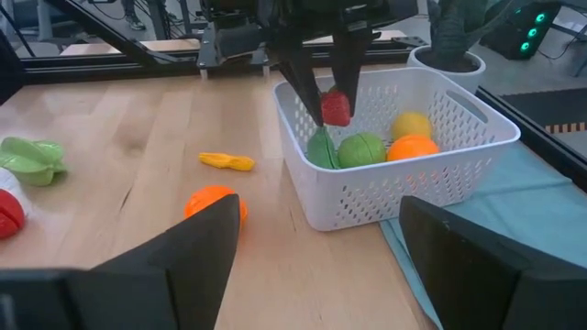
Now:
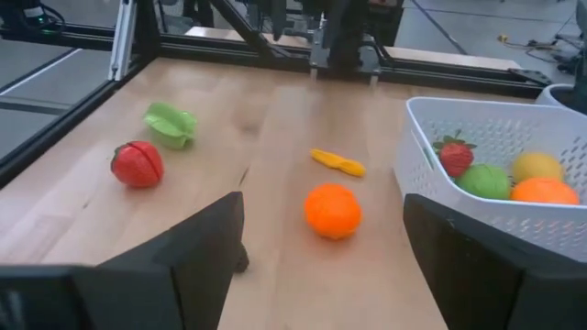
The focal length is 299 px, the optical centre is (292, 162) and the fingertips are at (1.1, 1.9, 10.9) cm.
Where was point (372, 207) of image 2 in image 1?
[263, 199]
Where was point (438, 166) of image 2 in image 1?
[296, 147]
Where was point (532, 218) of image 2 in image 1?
[401, 175]
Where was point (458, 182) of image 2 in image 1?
[334, 157]
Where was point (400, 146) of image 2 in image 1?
[281, 132]
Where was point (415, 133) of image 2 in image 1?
[282, 118]
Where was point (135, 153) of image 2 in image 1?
out of view
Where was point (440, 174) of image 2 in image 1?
[298, 155]
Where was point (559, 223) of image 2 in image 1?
[426, 173]
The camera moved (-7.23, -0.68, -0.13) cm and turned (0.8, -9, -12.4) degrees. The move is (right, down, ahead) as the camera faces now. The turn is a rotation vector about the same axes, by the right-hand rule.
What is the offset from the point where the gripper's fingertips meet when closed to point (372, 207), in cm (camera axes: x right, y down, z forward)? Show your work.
Match in image 1: (263, 199)
Lens distortion: small
Corrected for the turn = (263, 199) rotated by (-0.8, 9, 12.4) degrees = (302, 201)
Parallax in x = 302 - 372 = -70 px
Pixels from centre = 302 - 292 = 10 px
Depth = (focal length * move right - pixels from centre * move ahead) / parallax = (299 * (-7.23) - 10 * (-0.13)) / (-70) = (-2161.77 - (-1.3)) / (-70) = -2160.47 / (-70) = 30.9 cm
Right of the camera = (x - centre x) * depth / focal length = (372 - 292) * 30.9 / 299 = 8.3 cm
Down from the camera = (y - centre y) * depth / focal length = (207 - 162) * 30.9 / 299 = 4.7 cm
From the fingertips = (right, down, depth) - fingertips = (8.3, 4.7, 30.9) - (1.1, 1.9, 10.9) = (7.2, 2.8, 20.0) cm
Between the fingers? no
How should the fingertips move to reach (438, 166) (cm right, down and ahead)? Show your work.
Match in image 1: (296, 147)
Lens distortion: small
Corrected for the turn = (296, 147) rotated by (-0.8, 9, 12.4) degrees = (346, 157)
Parallax in x = 346 - 438 = -92 px
Pixels from centre = 346 - 292 = 54 px
Depth = (focal length * move right - pixels from centre * move ahead) / parallax = (299 * (-7.23) - 54 * (-0.13)) / (-92) = (-2161.77 - (-7.02)) / (-92) = -2154.75 / (-92) = 23.4 cm
Right of the camera = (x - centre x) * depth / focal length = (438 - 292) * 23.4 / 299 = 11.4 cm
Down from the camera = (y - centre y) * depth / focal length = (166 - 162) * 23.4 / 299 = 0.3 cm
From the fingertips = (right, down, depth) - fingertips = (11.4, 0.3, 23.4) - (1.1, 1.9, 10.9) = (10.3, -1.6, 12.5) cm
Between the fingers? no
